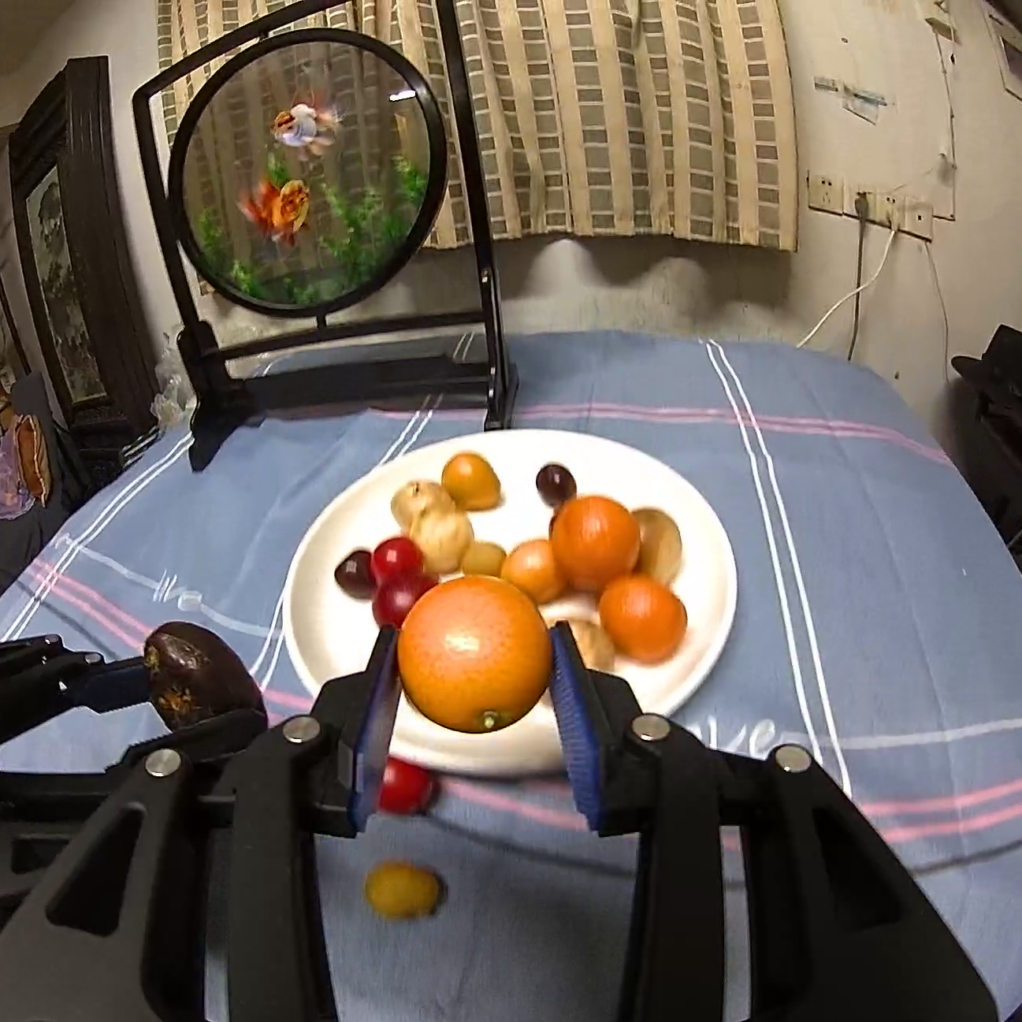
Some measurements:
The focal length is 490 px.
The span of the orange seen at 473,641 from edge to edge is 3.5 cm.
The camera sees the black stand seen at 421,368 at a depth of 44.6 cm.
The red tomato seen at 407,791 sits 17.5 cm from the camera.
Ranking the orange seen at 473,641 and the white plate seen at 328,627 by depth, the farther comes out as the white plate.
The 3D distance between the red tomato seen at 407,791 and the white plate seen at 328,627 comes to 11.3 cm.
